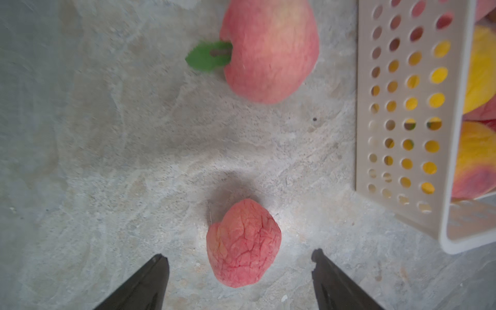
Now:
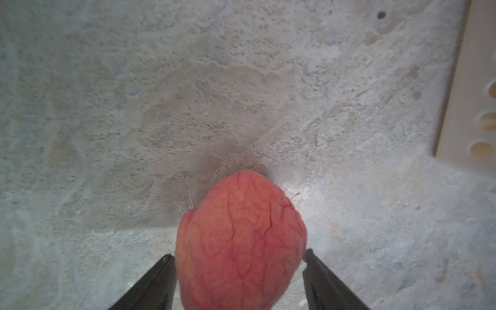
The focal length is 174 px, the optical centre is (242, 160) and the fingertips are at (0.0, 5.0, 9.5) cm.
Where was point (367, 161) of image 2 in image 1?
[317, 193]
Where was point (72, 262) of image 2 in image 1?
[125, 264]
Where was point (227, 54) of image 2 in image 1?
[237, 136]
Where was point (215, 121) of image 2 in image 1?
[229, 170]
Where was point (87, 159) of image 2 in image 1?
[151, 191]
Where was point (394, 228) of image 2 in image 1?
[340, 238]
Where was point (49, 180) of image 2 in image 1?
[125, 204]
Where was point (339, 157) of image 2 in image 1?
[300, 191]
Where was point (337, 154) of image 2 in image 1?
[299, 189]
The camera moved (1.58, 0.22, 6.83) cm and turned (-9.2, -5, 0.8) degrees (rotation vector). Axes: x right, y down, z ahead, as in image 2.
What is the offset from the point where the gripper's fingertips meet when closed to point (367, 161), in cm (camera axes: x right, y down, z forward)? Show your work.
In image 1: (317, 193)
Lens distortion: small
With the camera's turn undone = (317, 193) rotated by (9.2, 5, -0.8) degrees = (335, 164)
Disparity in x = 335 - 367 = -32 px
Pixels from centre = 335 - 242 = 93 px
Depth = (focal length * move right - pixels from centre * move ahead) / disparity = (174 * 1.58 - 93 * 6.83) / (-32) = (274.92 - 635.19) / (-32) = -360.27 / (-32) = 11.3 cm
Right of the camera = (x - centre x) * depth / focal length = (367 - 242) * 11.3 / 174 = 8.1 cm
Down from the camera = (y - centre y) * depth / focal length = (161 - 160) * 11.3 / 174 = 0.1 cm
Offset = (right, down, depth) - fingertips = (8.1, 0.1, 11.3) - (0.0, 5.0, 9.5) = (8.1, -4.9, 1.8) cm
Between the fingers? no
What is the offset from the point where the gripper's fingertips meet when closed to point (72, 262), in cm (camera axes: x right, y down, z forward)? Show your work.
In image 1: (125, 264)
Lens distortion: small
With the camera's turn undone = (125, 264) rotated by (9.2, 5, -0.8) degrees = (155, 226)
Disparity in x = 155 - 72 = 83 px
Pixels from centre = 155 - 242 = -87 px
Depth = (focal length * move right - pixels from centre * move ahead) / disparity = (174 * 1.58 - (-87) * 6.83) / 83 = (274.92 - (-594.21)) / 83 = 869.13 / 83 = 10.5 cm
Right of the camera ~ -10.3 cm
Down from the camera ~ 5.8 cm
Offset = (right, down, depth) - fingertips = (-10.3, 5.8, 10.5) - (0.0, 5.0, 9.5) = (-10.3, 0.8, 1.0) cm
Between the fingers? no
